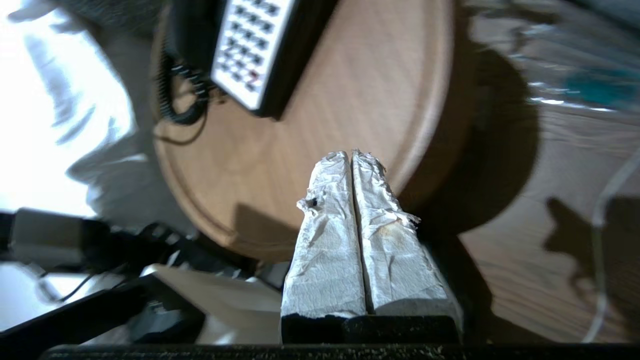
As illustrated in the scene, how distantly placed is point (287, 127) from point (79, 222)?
1.378ft

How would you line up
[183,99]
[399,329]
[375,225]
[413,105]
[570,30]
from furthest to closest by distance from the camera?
[570,30], [183,99], [413,105], [375,225], [399,329]

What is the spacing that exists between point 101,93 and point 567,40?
0.85 m

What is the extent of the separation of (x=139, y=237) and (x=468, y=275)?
31.72 inches

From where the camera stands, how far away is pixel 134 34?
0.59 m

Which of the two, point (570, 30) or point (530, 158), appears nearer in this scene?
point (570, 30)

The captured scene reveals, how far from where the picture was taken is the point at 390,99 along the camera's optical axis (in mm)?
265

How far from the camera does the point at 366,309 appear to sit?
73mm

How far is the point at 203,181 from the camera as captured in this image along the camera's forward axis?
42.8cm

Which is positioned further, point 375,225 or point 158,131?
point 158,131

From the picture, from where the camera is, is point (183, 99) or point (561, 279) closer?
point (183, 99)

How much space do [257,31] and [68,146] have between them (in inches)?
19.49

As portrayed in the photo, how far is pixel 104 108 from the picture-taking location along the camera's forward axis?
590mm

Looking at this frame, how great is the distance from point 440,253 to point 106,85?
87.0 cm

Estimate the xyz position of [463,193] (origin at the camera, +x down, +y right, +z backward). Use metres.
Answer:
(0.030, 0.371, -0.841)

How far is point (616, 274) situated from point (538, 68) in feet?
1.54

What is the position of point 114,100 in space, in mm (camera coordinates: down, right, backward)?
(-152, -385, -589)

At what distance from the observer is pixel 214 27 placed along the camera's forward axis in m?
0.33

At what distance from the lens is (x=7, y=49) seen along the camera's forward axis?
0.50m

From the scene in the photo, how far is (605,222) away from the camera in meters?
0.68

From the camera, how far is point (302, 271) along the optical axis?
7.7cm

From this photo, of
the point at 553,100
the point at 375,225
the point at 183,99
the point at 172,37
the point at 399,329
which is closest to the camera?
the point at 399,329

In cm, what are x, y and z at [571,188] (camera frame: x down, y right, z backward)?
(1.4, 55.3, -70.3)
